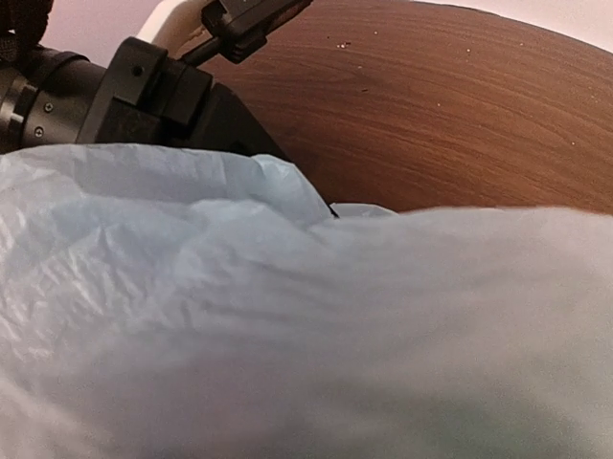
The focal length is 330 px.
1. Estimate depth: the spot at (227, 22).
a: 53.3 cm b: 24.9 cm c: 11.7 cm d: 113.9 cm
c
2. What is the distance between the camera and the spot at (482, 62)?
a: 26.6 cm b: 53.3 cm c: 13.3 cm
a
3. Of the two, the spot at (458, 47) and the spot at (575, 111), which is closest to the camera?
a: the spot at (458, 47) b: the spot at (575, 111)
b
